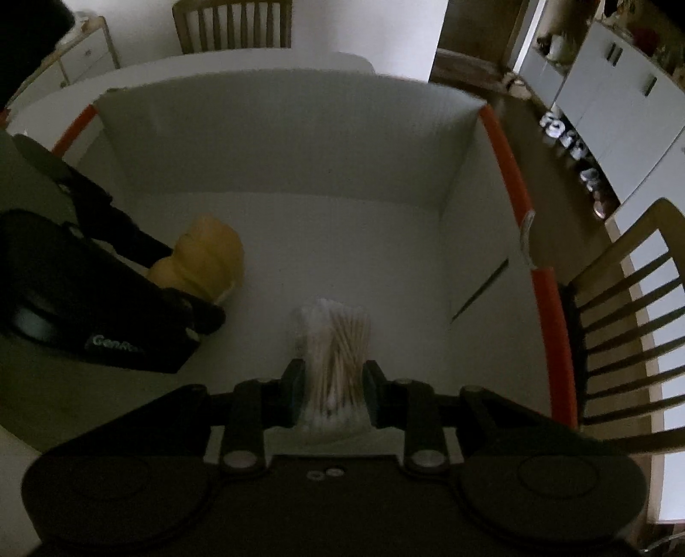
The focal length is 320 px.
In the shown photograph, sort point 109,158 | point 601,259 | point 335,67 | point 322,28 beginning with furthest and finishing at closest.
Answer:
point 322,28
point 601,259
point 335,67
point 109,158

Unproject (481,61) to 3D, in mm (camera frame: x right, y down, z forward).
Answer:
(1265, -2019, 2030)

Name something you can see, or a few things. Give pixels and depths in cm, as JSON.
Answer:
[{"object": "toy", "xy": [205, 256], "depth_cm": 15.8}, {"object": "box", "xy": [299, 142], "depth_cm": 19.8}]

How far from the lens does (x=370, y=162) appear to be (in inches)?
8.27

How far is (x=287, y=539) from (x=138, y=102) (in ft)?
0.789

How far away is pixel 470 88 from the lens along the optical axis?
178.5 cm

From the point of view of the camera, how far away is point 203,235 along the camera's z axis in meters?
0.161

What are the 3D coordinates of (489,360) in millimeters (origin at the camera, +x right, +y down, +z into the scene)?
(79, 35, 150)

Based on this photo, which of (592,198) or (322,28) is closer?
(322,28)

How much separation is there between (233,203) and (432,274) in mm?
161

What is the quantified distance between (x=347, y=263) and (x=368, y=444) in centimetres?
12.0

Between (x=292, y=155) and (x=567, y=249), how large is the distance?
1529 mm

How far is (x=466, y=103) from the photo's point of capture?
0.156m

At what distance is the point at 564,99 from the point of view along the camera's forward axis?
1.449 metres

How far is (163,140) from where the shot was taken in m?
0.189

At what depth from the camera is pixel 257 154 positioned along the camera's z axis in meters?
0.208

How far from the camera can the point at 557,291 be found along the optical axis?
0.103m

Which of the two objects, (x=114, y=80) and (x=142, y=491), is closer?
(x=142, y=491)
